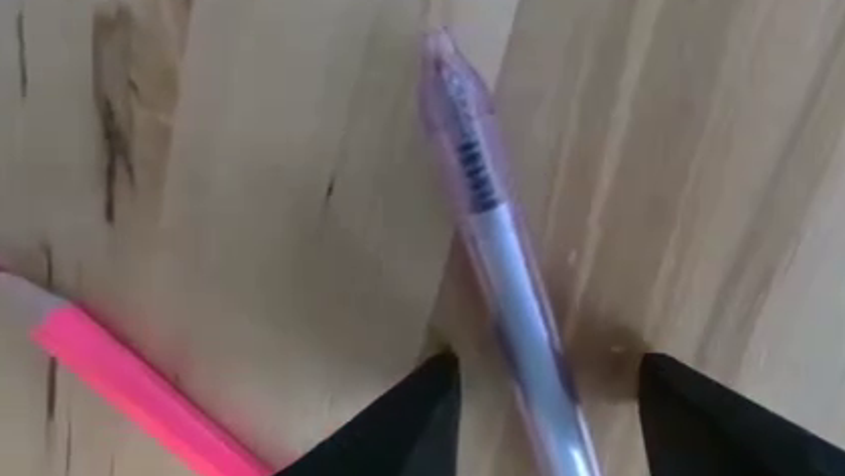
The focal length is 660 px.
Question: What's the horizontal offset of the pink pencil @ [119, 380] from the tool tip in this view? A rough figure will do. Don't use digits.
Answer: Left: three inches.

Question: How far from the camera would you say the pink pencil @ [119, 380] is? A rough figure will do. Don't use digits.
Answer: Four inches.

